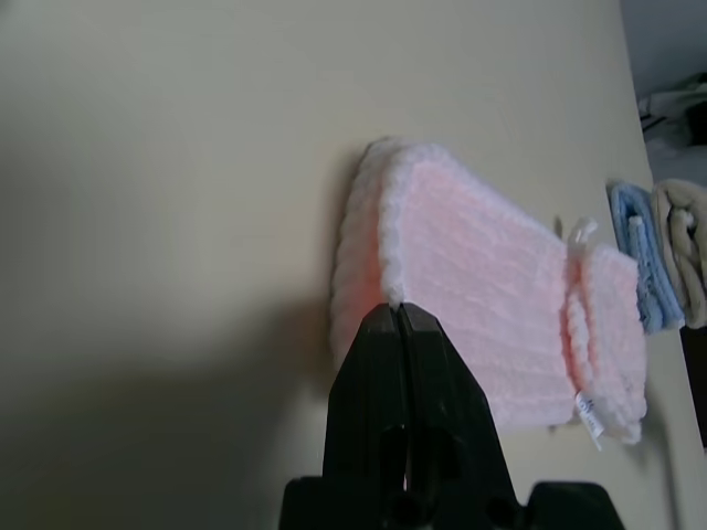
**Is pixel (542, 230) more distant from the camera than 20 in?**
No

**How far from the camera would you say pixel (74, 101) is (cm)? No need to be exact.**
10 cm

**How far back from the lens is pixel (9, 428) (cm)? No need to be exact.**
8 cm

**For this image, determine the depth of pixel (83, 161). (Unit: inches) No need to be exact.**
4 in

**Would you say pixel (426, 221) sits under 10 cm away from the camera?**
No

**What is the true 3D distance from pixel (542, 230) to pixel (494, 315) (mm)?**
74 mm

